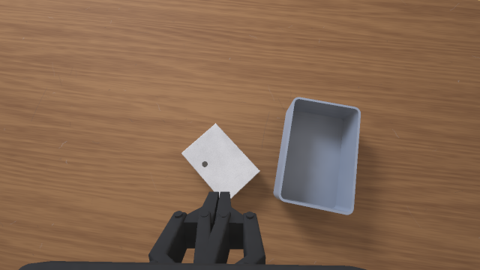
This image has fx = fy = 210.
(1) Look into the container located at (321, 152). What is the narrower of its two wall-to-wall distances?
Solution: about 6.4 cm
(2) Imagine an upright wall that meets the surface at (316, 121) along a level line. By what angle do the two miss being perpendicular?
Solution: about 0 deg
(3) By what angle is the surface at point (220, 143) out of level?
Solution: about 0 deg
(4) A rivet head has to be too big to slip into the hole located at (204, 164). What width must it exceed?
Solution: about 0.6 cm
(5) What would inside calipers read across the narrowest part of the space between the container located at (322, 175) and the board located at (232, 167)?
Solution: about 1.9 cm
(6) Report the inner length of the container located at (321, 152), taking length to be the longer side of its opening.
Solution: about 10.0 cm
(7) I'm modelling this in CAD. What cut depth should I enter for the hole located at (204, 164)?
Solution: about 0.6 cm
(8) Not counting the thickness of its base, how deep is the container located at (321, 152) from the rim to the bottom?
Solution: about 3.2 cm
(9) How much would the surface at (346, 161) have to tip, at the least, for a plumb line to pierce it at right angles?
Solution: about 90 deg
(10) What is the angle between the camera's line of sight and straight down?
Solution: about 13 deg
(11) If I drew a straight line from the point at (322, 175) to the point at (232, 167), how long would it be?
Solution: about 9.8 cm
